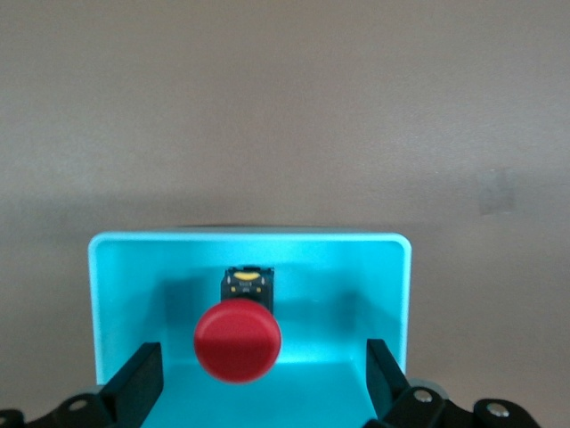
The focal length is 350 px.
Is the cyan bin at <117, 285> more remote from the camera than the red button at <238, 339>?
Yes.
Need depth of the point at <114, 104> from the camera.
Estimated at 8 inches.
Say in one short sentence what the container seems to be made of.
It seems to be made of smooth, molded plastic.
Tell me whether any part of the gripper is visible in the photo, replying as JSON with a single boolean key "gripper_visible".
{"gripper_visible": true}
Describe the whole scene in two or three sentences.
A bright cyan bin with rounded corners sits on a plain grayish-brown surface, seen from above. Inside it is a round red button-like cap attached to a black part with a small yellow mark. Two black gripper fingers reach in from the bottom left and bottom right of the view.
